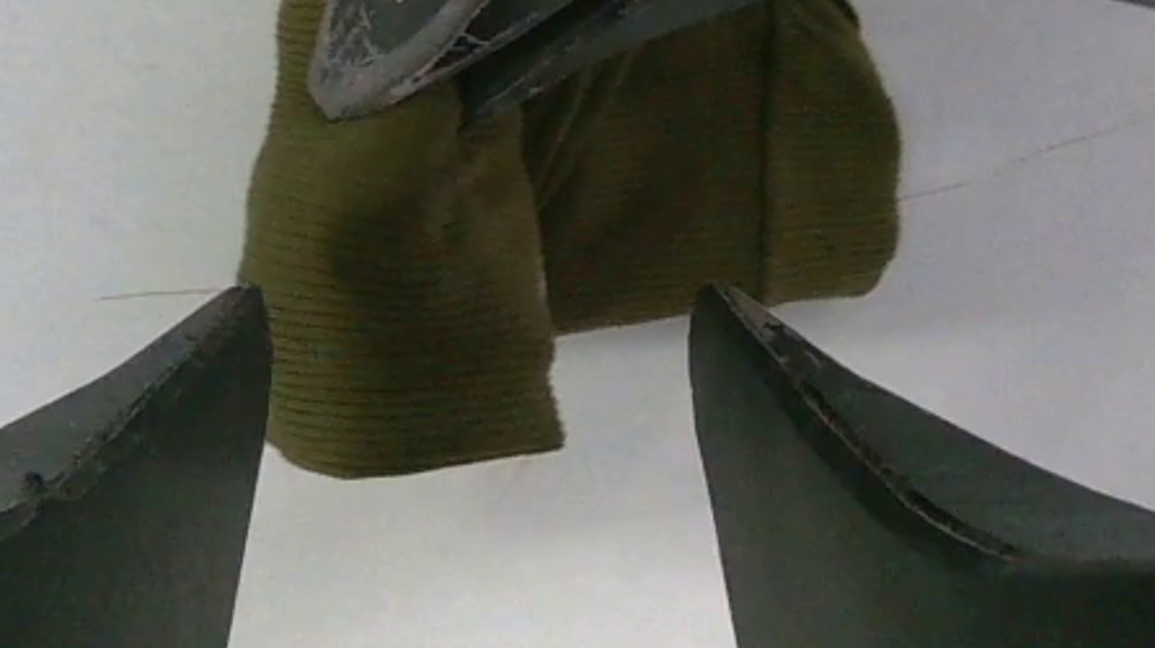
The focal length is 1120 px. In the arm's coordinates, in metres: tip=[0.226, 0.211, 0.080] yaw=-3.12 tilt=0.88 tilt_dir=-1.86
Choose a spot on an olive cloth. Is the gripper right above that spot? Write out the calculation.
Olive cloth: pixel (453, 241)
Spot straight below the gripper: (428, 285)
Error right in the picture: about 0.004 m
Error up in the picture: about 0.007 m
Picture right, in the arm's axes = (cos(yaw), sin(yaw)) = (cos(-3.12), sin(-3.12)) = (-1.000, -0.022)
Picture up, in the arm's axes = (-sin(yaw), cos(yaw)) = (0.022, -1.000)
Move = error right * picture right + error up * picture up = 0.004 * (-1.000, -0.022) + 0.007 * (0.022, -1.000) = (-0.004, -0.007) m
Goal = tip + move = (0.226, 0.211) + (-0.004, -0.007) = (0.222, 0.204) m
Distance to move = sqrt((-0.004)^2 + (-0.007)^2) = 0.008 m
Lined up (within 0.02 m)? 0.008 < 0.02, so yes
